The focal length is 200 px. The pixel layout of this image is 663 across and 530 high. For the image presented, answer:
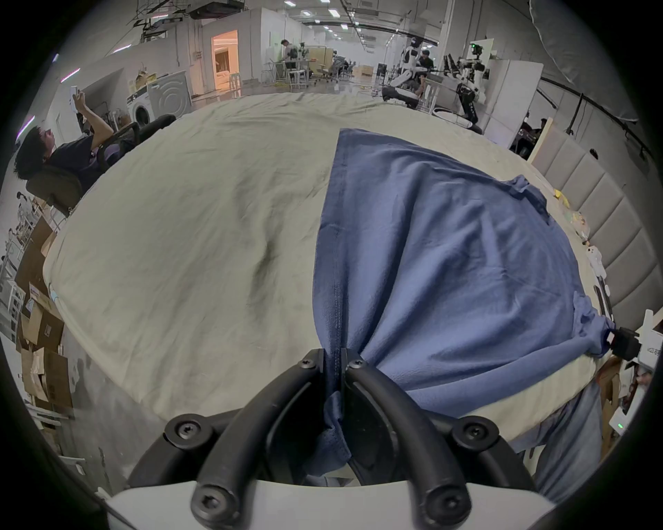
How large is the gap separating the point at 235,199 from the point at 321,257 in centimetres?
14.3

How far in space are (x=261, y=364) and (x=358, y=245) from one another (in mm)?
133

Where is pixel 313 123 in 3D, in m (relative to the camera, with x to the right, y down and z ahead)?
(-0.044, -0.333, 0.382)

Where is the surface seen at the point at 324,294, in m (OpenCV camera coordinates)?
(-0.006, 0.022, 0.150)

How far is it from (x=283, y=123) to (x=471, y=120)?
111.70 inches

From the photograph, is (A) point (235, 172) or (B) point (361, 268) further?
(A) point (235, 172)

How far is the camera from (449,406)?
10.5 cm

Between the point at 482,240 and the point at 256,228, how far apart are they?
27.7 cm

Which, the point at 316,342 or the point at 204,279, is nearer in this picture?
the point at 316,342

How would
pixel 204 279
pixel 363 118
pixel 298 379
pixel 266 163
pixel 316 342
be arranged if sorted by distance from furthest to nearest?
pixel 363 118
pixel 266 163
pixel 204 279
pixel 316 342
pixel 298 379

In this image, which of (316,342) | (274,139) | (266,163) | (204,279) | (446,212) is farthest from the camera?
(274,139)

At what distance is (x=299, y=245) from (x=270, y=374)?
11.9 cm

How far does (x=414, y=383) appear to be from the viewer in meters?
0.119

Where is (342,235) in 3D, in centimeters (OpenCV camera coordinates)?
(1.1, -2.9, 18.8)

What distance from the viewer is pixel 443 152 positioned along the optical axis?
378 mm

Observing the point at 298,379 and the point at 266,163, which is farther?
the point at 266,163

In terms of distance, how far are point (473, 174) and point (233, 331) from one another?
479 mm

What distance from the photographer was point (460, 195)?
0.260 m

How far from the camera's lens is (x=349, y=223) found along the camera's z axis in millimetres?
199

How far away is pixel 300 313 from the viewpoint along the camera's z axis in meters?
0.153

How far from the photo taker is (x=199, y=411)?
0.335 ft

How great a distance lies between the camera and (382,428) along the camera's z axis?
5.2 cm

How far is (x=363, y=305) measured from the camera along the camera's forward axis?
148 mm
